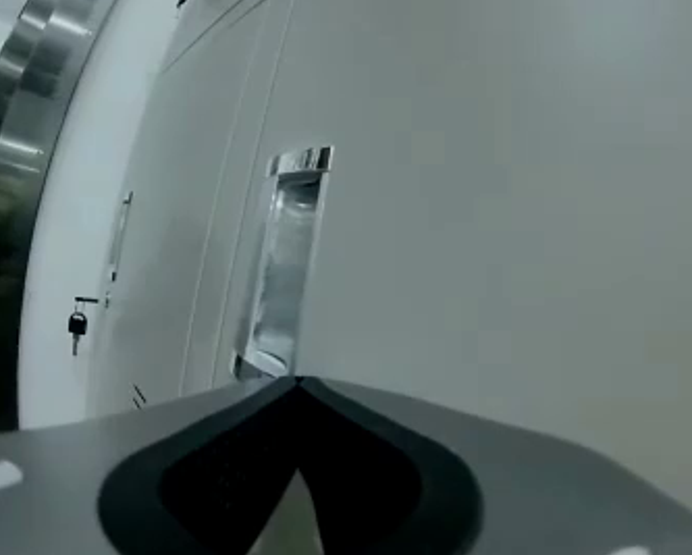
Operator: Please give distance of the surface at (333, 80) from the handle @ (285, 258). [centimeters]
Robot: 8.4 cm
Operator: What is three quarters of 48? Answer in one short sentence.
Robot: Three quarters of 48 is 36.
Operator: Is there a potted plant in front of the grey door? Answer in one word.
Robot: No
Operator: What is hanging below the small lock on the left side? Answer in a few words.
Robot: A key with a black head
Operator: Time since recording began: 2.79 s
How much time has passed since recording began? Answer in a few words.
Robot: 2.79 s
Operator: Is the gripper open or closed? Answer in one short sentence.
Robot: The gripper is closed.
